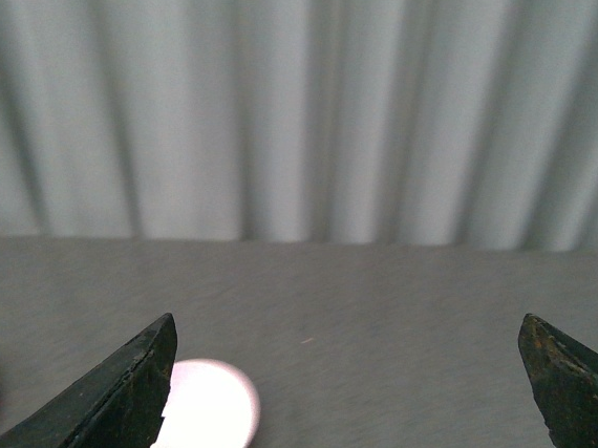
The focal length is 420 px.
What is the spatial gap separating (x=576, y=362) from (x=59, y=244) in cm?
72.8

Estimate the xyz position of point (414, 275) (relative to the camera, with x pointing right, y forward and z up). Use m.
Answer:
(0.179, 0.639, -0.079)

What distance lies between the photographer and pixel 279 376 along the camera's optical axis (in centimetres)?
45.7

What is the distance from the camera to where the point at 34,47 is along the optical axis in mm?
520

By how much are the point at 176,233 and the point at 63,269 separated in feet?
0.57

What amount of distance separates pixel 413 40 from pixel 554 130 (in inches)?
10.18

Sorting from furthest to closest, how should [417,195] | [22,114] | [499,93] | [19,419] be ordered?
[417,195]
[499,93]
[22,114]
[19,419]

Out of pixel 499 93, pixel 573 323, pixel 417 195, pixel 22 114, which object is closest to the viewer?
pixel 573 323

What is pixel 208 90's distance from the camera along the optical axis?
0.58 m

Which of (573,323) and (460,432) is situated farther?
(573,323)

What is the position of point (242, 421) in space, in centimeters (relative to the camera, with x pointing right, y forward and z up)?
(-5.2, 38.6, -18.4)

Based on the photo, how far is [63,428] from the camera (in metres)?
0.06

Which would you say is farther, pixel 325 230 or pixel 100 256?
pixel 325 230

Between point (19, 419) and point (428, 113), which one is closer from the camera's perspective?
point (19, 419)

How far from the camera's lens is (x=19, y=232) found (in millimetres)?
672

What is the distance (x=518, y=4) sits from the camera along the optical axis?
0.56 metres

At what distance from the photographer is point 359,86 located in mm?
618

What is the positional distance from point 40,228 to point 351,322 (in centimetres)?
52.2

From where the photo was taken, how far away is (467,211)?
0.74 m

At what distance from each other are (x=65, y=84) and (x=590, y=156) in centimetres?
77.2

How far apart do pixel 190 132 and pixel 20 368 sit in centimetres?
35.7

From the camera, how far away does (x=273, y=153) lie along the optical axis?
64.9cm

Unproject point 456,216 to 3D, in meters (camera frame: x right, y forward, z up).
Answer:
(0.275, 0.722, 0.013)
